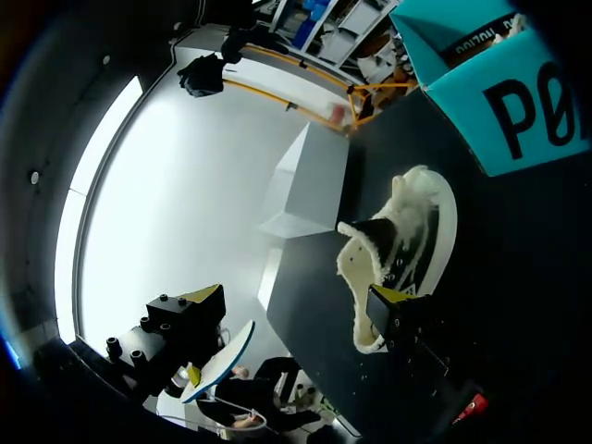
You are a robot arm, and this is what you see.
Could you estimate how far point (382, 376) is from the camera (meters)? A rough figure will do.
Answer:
0.19 meters from the camera.
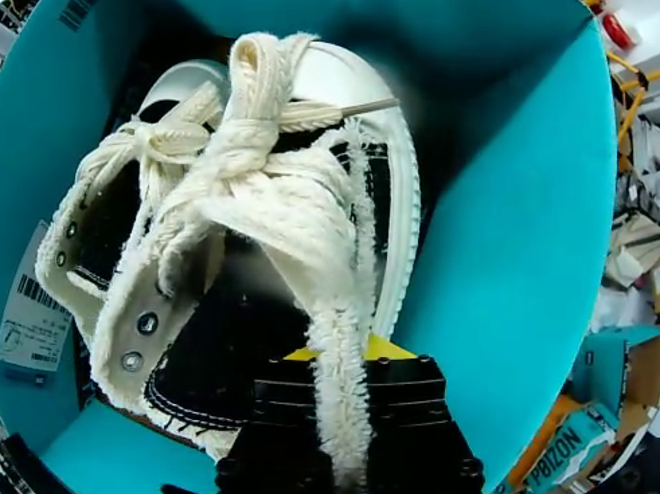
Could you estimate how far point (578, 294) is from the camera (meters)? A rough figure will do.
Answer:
0.07 meters from the camera.
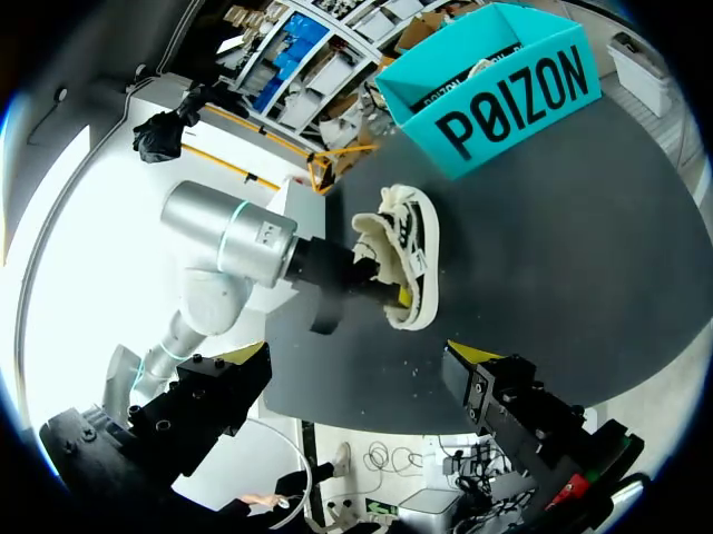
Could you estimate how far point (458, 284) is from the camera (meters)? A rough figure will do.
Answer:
0.33 meters from the camera.
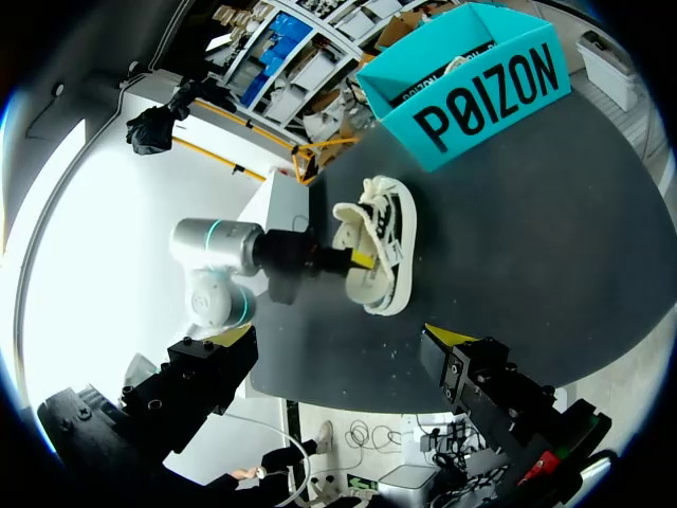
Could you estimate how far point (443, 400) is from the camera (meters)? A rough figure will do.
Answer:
0.25 meters from the camera.
